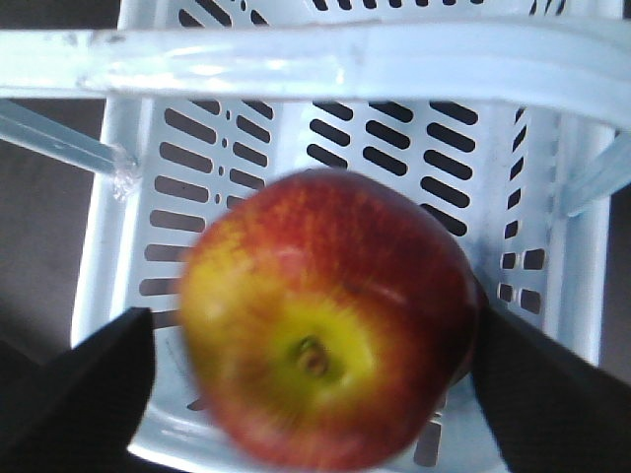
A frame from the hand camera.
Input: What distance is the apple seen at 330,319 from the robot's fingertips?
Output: Approximately 1.5 centimeters
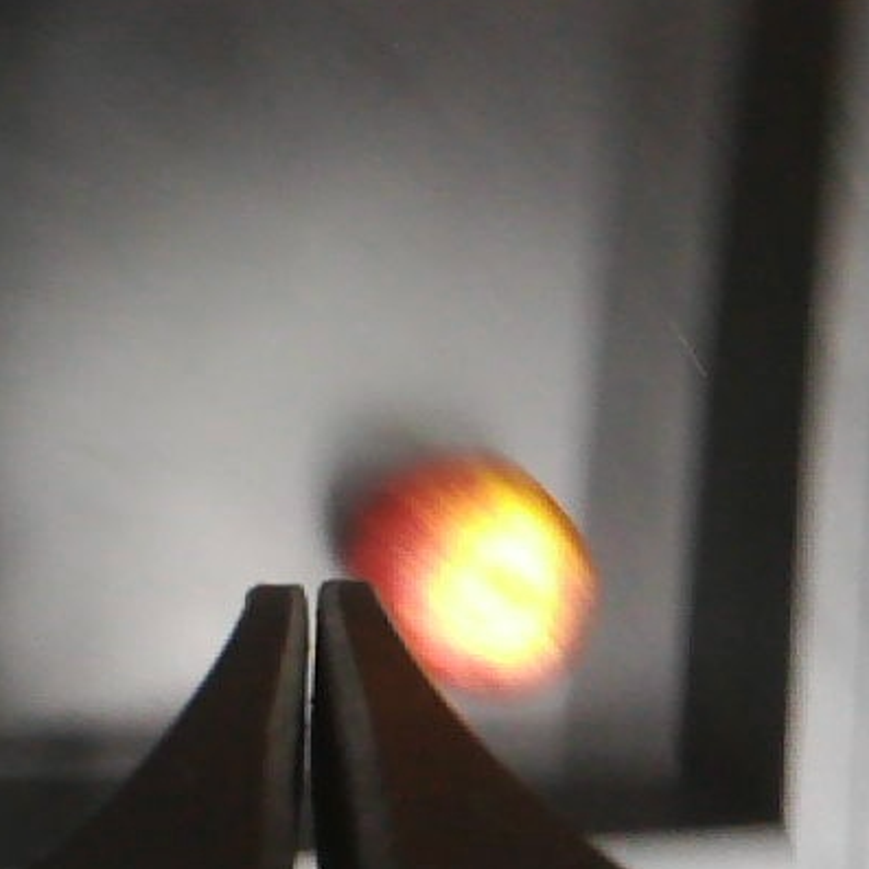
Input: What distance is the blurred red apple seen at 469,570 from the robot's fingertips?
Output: Approximately 20.1 centimeters
